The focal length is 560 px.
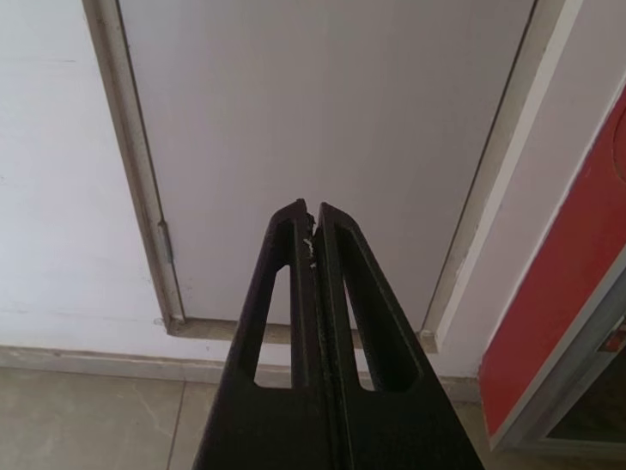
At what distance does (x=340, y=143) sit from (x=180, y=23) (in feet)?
0.899

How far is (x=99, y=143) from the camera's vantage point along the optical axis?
78.0cm

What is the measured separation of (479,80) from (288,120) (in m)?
0.253

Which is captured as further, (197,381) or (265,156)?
(197,381)

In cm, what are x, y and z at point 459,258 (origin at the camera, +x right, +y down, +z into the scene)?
(24.7, 3.8, 97.6)

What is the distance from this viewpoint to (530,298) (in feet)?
3.017

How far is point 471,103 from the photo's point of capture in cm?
76.0

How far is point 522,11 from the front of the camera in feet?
2.200

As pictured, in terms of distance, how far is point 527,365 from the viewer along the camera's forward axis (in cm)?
91.4

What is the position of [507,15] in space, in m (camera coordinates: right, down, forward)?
(0.224, -0.255, 0.673)

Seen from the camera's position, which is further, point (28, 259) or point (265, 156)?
point (28, 259)

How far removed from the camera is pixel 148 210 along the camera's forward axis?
0.912 meters

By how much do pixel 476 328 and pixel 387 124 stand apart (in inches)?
18.98

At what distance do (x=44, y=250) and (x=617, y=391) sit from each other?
0.966 metres

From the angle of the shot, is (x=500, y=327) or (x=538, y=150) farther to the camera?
(x=500, y=327)

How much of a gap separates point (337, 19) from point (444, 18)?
12.6 centimetres

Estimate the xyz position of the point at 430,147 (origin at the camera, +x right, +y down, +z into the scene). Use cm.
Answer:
(16.4, -12.6, 81.2)

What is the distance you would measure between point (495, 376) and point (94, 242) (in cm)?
76.7

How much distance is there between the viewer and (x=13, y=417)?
45.50 inches

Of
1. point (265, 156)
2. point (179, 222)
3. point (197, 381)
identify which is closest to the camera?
point (265, 156)

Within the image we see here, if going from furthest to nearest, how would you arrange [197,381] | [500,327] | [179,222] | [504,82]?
1. [197,381]
2. [500,327]
3. [179,222]
4. [504,82]

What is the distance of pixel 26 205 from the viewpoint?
2.856ft

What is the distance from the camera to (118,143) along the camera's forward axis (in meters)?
0.776
